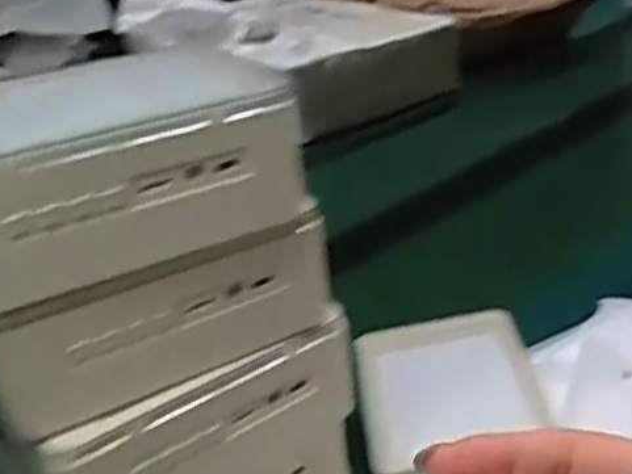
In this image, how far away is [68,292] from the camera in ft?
1.145

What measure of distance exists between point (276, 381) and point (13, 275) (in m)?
0.124

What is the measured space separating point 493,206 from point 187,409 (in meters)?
0.934

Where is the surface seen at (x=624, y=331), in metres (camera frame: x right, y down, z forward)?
(0.222, 0.068, 0.633)

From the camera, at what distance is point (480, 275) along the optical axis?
1298 mm

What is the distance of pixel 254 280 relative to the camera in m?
0.386

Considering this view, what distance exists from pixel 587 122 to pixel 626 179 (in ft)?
0.341

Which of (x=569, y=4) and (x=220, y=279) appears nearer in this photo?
(x=220, y=279)

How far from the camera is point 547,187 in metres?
1.245

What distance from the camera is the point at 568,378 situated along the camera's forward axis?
1.980 feet

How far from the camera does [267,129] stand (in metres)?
0.355

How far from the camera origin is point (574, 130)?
1204 mm

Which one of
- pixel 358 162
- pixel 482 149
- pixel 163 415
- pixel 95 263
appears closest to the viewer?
pixel 95 263

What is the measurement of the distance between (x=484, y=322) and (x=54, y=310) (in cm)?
32.1

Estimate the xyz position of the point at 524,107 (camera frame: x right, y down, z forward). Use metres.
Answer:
(0.320, -0.200, 1.375)

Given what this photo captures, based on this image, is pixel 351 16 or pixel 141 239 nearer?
pixel 141 239

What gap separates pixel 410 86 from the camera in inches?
45.75

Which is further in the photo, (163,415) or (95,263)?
(163,415)

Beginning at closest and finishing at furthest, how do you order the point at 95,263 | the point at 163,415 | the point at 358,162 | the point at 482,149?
the point at 95,263
the point at 163,415
the point at 358,162
the point at 482,149

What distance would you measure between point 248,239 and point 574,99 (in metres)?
1.137

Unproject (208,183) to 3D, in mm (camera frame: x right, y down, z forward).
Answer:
(-40, -20, 356)

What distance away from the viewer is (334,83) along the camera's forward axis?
1118mm

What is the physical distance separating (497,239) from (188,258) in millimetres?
962
